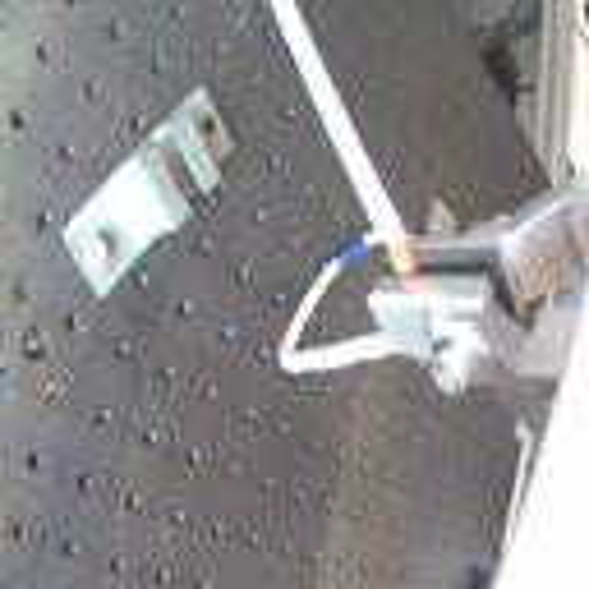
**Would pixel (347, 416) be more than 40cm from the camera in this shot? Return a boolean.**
False

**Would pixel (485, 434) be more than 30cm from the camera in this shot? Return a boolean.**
True

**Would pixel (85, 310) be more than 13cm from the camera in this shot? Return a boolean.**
True

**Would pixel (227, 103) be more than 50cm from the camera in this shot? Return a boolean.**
False

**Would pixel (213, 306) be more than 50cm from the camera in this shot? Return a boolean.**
False

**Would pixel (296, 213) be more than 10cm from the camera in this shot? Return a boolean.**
True

